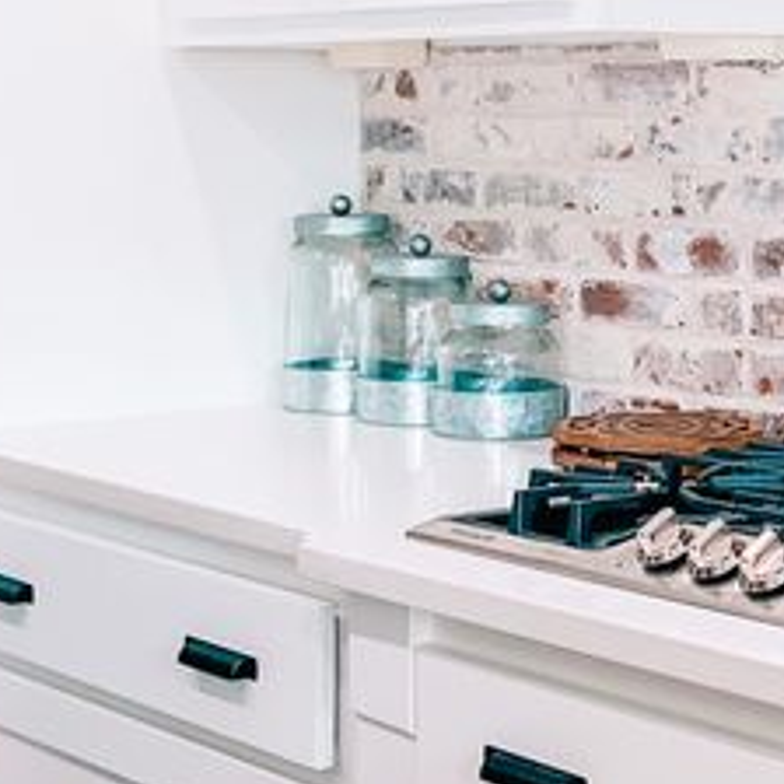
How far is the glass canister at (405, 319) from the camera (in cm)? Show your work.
Endpoints: (426, 239), (366, 423)
Physical size ≈ 24.0 cm
Size in pixels = √((426 - 366)² + (423 - 239)²) = 194 px
Focal length ≈ 2390 px
Distance from the camera = focal length · physical size / size in pixels = 2390 · 24.0 / 194 = 295.7 cm
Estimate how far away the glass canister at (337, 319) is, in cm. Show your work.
Endpoints: (350, 197), (298, 411)
Physical size ≈ 28.7 cm
Size in pixels = √((350 - 298)² + (411 - 197)²) = 220 px
Distance from the camera = focal length · physical size / size in pixels = 2390 · 28.7 / 220 = 311.8 cm
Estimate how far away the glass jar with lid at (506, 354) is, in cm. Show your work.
Endpoints: (498, 284), (498, 443)
Physical size ≈ 18.7 cm
Size in pixels = 443 - 284 = 159 px
Distance from the camera = focal length · physical size / size in pixels = 2390 · 18.7 / 159 = 281.1 cm
